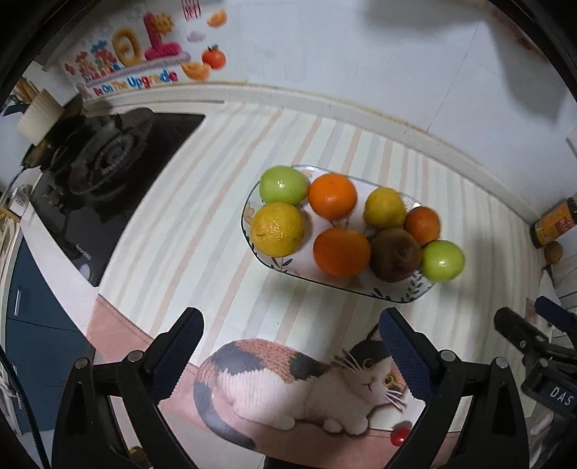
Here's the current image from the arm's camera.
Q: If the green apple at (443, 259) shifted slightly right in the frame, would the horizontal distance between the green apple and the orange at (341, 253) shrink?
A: no
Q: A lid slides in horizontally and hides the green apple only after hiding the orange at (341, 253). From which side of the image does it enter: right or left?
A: left
